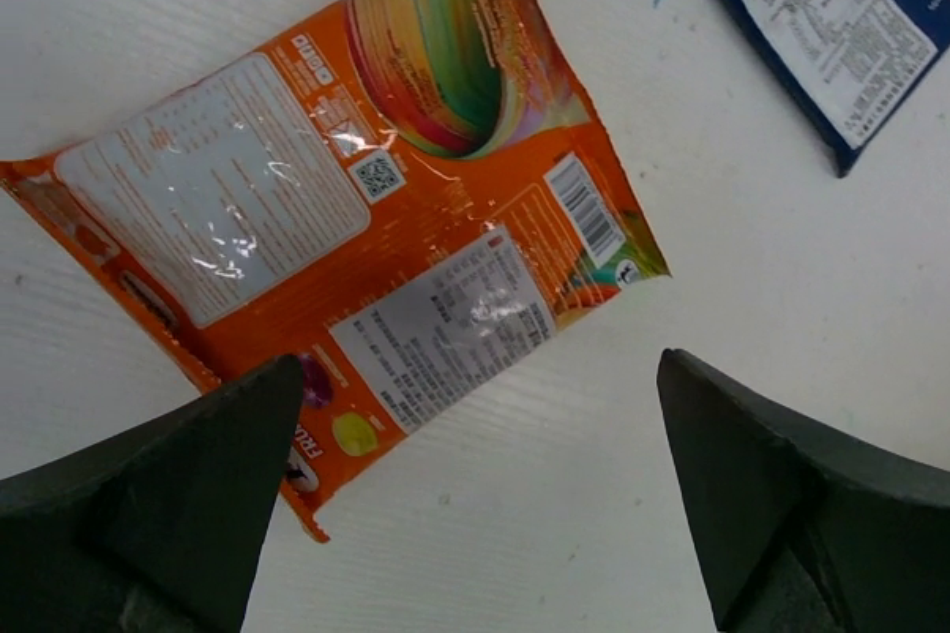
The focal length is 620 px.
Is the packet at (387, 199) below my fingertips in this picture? no
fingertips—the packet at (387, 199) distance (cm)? about 5.6cm
